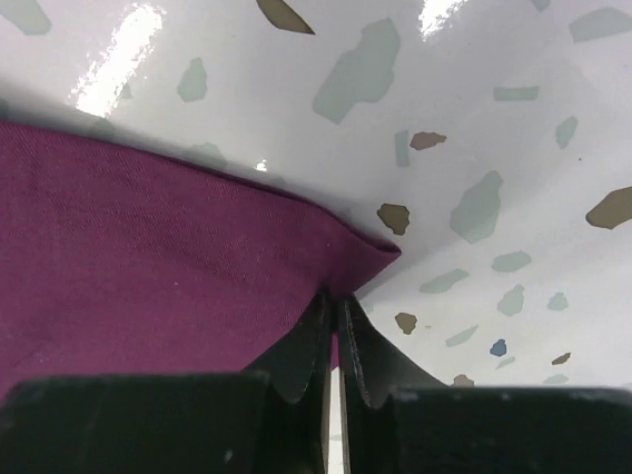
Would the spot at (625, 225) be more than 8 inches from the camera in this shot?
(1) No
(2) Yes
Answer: 1
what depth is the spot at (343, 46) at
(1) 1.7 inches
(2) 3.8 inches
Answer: 2
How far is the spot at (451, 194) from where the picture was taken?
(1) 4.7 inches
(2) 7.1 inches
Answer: 1
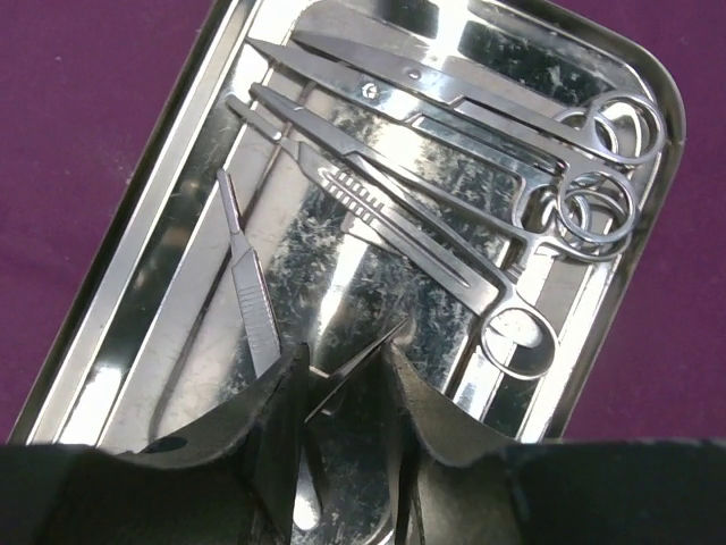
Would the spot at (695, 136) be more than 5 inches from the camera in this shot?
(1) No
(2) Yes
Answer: 2
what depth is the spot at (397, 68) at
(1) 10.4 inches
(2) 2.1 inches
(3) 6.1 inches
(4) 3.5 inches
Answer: 3
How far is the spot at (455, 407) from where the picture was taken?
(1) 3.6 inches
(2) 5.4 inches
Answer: 1
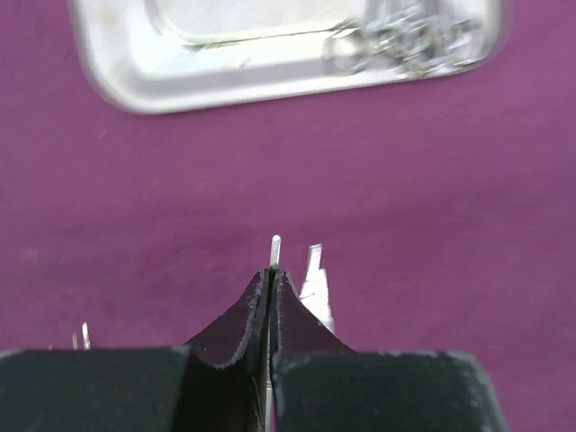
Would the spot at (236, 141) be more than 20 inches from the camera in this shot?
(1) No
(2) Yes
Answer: 1
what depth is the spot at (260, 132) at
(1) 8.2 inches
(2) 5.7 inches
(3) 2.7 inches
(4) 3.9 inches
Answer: 1
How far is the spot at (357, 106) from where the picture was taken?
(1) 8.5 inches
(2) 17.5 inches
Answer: 1
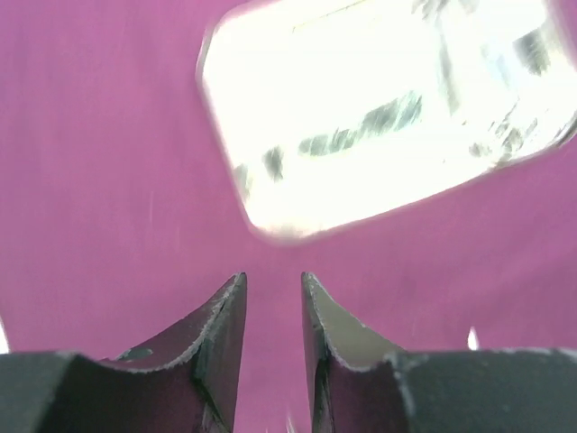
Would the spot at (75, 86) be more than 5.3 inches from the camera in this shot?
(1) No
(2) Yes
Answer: 2
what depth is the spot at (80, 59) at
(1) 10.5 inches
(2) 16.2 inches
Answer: 1
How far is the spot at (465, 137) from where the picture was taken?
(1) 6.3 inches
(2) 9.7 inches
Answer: 2
